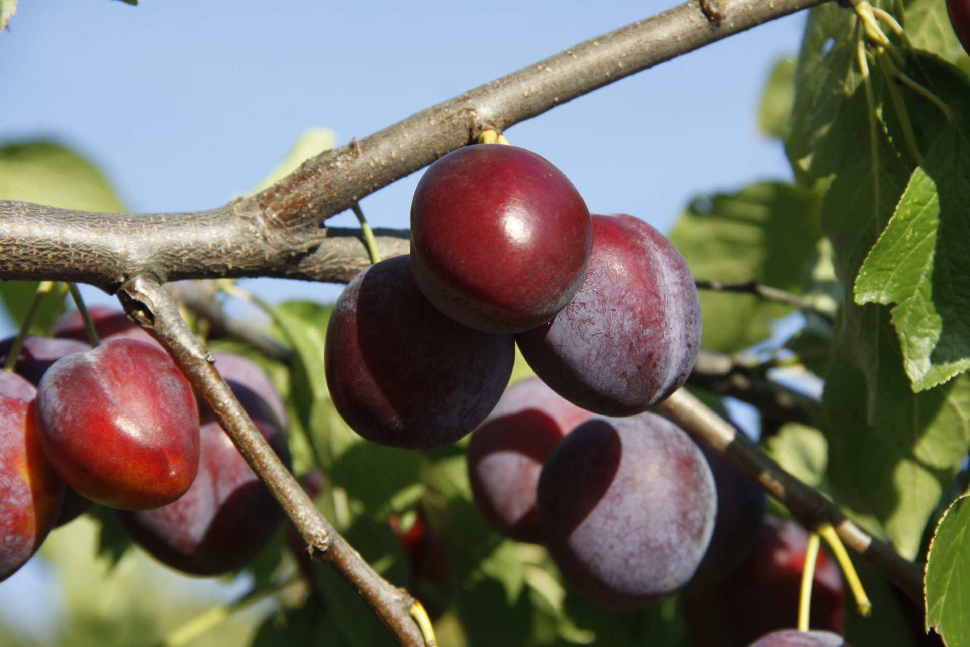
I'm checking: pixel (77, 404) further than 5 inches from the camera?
Yes.
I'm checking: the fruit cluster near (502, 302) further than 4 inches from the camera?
Yes.
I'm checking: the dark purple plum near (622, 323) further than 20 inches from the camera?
No.
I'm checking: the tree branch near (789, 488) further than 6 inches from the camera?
Yes.
